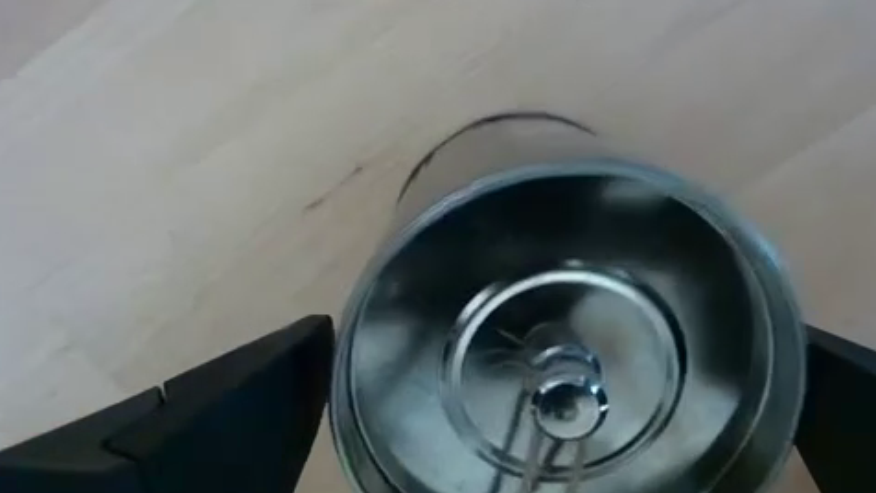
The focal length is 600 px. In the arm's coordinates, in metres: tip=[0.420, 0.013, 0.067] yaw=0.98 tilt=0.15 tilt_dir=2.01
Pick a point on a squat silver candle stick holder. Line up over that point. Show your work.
Squat silver candle stick holder: at (451, 287)
Where the gripper would land: (548, 343)
Offset right in the picture: about -0.017 m
Offset up in the picture: about 0.016 m
Picture right, in the arm's axes = (cos(yaw), sin(yaw)) = (cos(0.98), sin(0.98)) = (0.557, 0.830)
Picture up, in the arm's axes = (-sin(yaw), cos(yaw)) = (-0.830, 0.557)
Move = offset right * picture right + offset up * picture up = -0.017 * (0.557, 0.830) + 0.016 * (-0.830, 0.557) = (-0.023, -0.005) m
Target = tip + move = (0.420, 0.013) + (-0.023, -0.005) = (0.397, 0.008) m
Length of the move = sqrt((-0.023)^2 + (-0.005)^2) = 0.024 m
Already lined up (within 0.02 m)? 0.024 >= 0.02, so no
